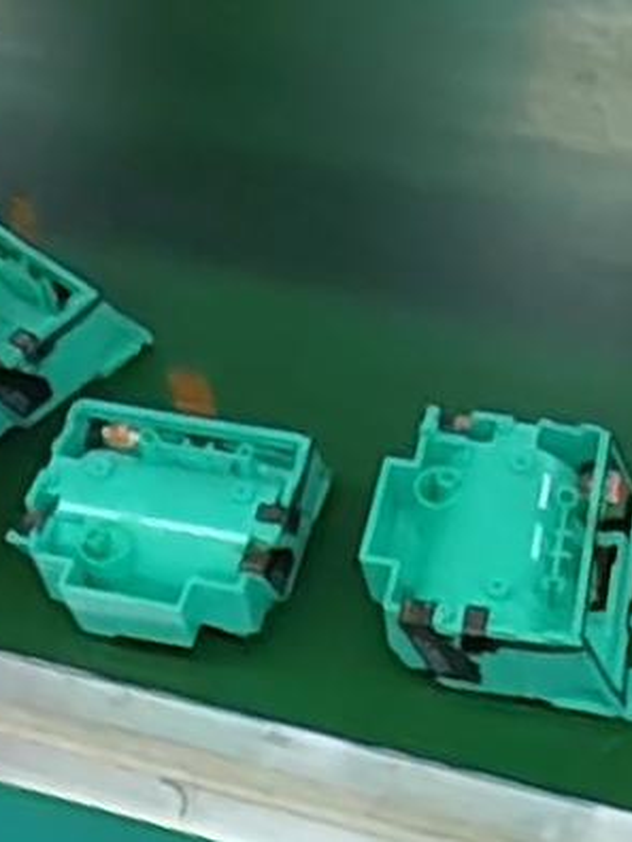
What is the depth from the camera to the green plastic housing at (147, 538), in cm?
43.3
